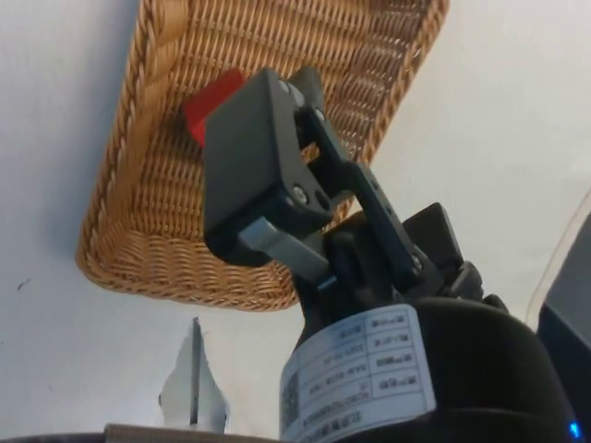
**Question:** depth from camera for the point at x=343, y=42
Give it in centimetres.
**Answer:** It's 42.9 cm away.

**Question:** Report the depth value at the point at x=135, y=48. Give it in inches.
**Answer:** It's roughly 13.7 in from the lens.

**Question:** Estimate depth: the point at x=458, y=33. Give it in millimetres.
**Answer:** Depth: 467 mm.

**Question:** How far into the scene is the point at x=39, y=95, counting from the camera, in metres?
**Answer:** Close to 0.403 m.

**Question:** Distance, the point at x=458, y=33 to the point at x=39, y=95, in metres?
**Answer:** Just about 0.329 m.

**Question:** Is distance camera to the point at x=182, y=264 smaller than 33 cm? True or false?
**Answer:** false

